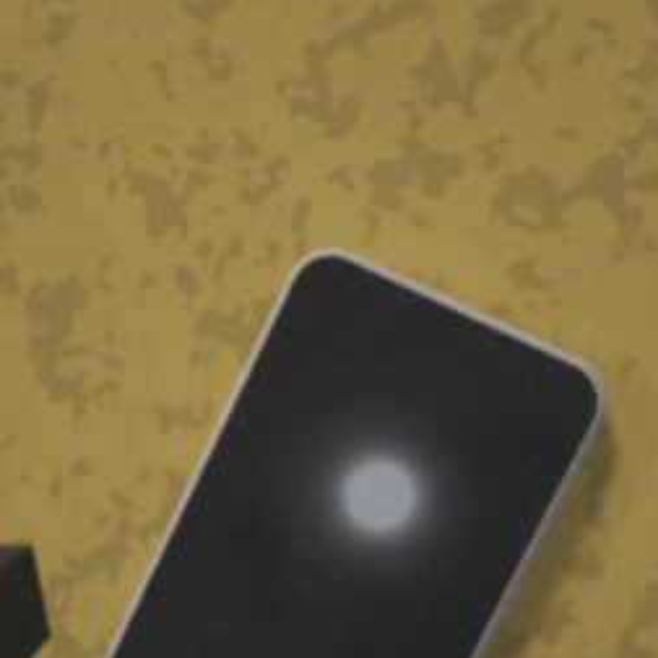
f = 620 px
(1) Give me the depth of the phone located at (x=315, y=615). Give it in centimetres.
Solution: About 12.1cm
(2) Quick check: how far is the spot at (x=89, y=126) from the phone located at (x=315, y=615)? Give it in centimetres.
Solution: About 12.6cm
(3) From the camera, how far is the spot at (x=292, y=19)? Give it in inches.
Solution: About 6.3in
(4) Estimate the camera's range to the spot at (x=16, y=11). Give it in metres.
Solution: About 0.179m
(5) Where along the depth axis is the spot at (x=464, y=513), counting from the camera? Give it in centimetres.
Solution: About 11.8cm
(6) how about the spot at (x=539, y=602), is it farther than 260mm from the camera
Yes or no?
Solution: No
